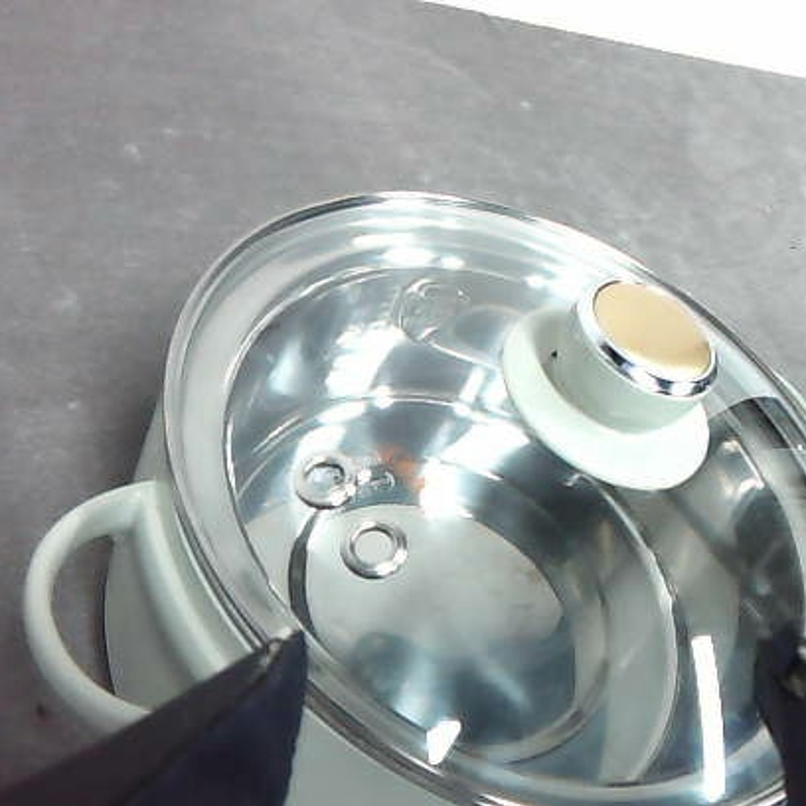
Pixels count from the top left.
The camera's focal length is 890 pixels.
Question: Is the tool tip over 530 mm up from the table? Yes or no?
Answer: no

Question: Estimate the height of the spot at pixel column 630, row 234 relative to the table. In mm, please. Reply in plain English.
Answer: Its height is 0 mm.

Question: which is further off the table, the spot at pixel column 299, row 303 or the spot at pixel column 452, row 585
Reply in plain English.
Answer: It's the spot at pixel column 299, row 303.

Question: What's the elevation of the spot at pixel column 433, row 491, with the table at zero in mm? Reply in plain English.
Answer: Its height is 37 mm.

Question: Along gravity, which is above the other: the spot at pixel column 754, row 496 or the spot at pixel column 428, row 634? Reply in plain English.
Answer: The spot at pixel column 754, row 496 is higher.

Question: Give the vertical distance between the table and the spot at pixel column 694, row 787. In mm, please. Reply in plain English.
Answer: Its height is 131 mm.

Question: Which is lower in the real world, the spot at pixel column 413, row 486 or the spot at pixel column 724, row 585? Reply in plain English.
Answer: The spot at pixel column 413, row 486 is lower.

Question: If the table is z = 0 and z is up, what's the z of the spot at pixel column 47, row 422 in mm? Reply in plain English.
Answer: Its height is 0 mm.

